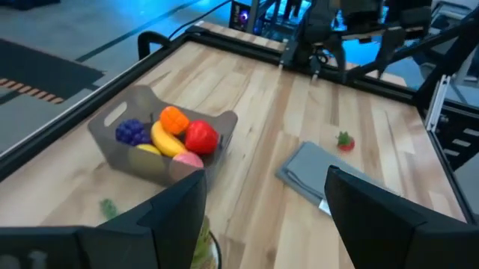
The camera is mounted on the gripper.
[request] Please check if the fruit at x=174, y=119's width goes beyond 0.041 m. Answer yes or no.
[reply] Yes
[request] Compute the depth of the banana at x=170, y=146 in camera coordinates. Measure in m.
[reply] ~0.397 m
